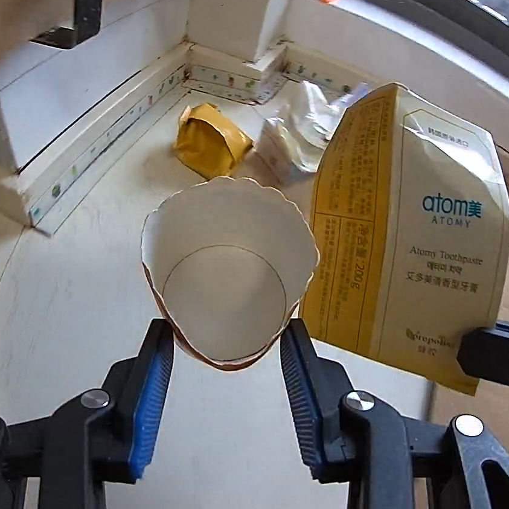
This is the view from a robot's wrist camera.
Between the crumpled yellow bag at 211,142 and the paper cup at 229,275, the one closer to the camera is the paper cup.
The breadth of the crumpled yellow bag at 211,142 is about 6 centimeters.
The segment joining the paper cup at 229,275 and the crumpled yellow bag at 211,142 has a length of 20 centimeters.
